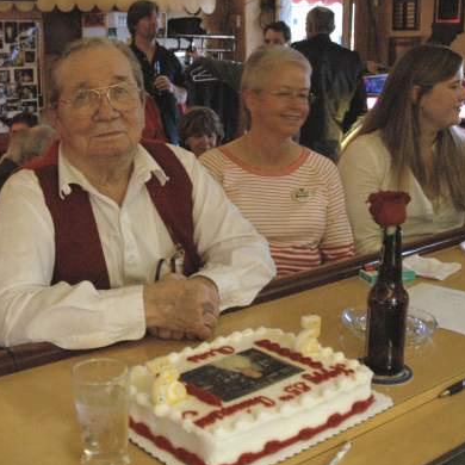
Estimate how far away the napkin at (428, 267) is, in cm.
203.3
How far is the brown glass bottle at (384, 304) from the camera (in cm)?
139.1
